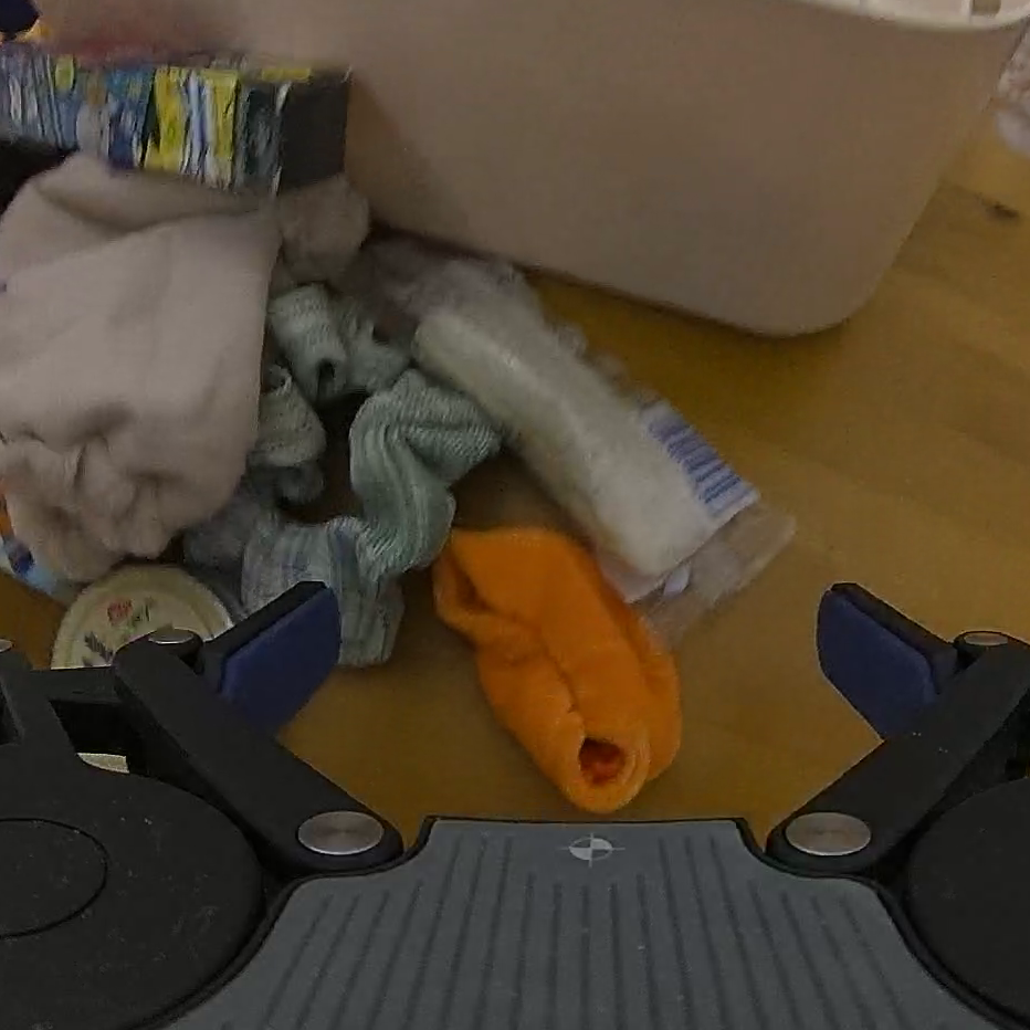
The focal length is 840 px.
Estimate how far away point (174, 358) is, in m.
0.148
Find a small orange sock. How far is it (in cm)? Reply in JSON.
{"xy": [573, 671], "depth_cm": 16.0}
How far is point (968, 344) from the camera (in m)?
0.221
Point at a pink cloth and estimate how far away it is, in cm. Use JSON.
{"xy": [112, 357], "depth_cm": 14.1}
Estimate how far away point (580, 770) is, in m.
0.153
